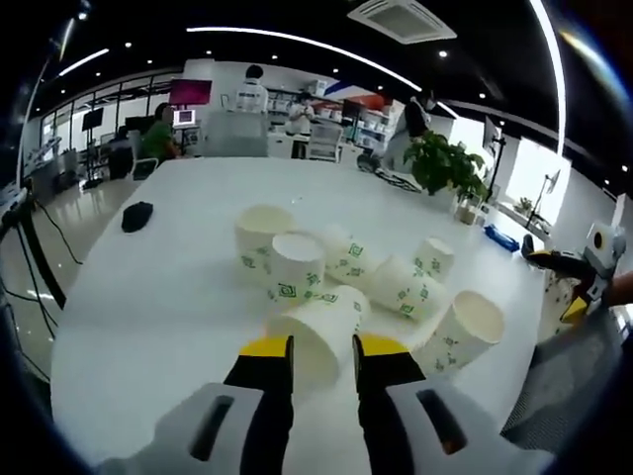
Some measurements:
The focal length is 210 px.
<question>Work out how far point [420, 298] is from the camera's viewpoint. [metres] Number only.</question>
<answer>0.216</answer>
<question>Checking: how far is point [275, 96] from my camera right now? [metres] Number only.</question>
<answer>4.156</answer>
<question>Estimate the distance between the camera and point [243, 130]. [metres] Number only.</question>
<answer>1.302</answer>
<question>Which of point [474, 191] and point [406, 142] is at the front, depth-wise?</question>
<answer>point [474, 191]</answer>
<question>In this picture, how far from the camera is point [485, 212]? [metres] Number only.</question>
<answer>0.691</answer>
